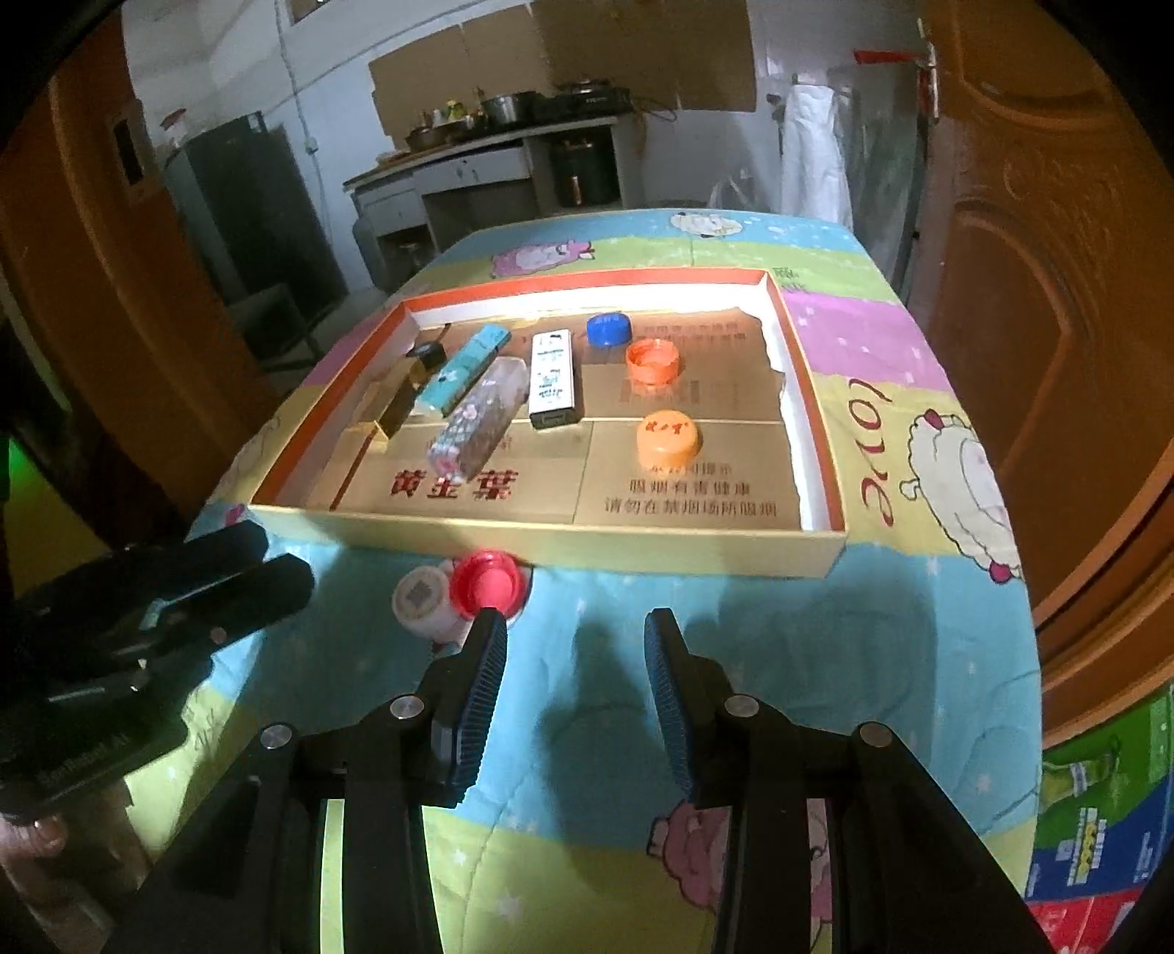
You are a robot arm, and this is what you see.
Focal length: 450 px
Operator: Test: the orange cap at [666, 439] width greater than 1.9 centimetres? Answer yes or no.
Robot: Yes.
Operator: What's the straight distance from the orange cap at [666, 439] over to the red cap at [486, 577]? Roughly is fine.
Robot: I get 10 centimetres.
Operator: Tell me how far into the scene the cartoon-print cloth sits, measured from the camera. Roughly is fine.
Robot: Estimated at 12 centimetres.
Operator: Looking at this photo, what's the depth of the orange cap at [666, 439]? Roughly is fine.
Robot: I'd estimate 21 centimetres.
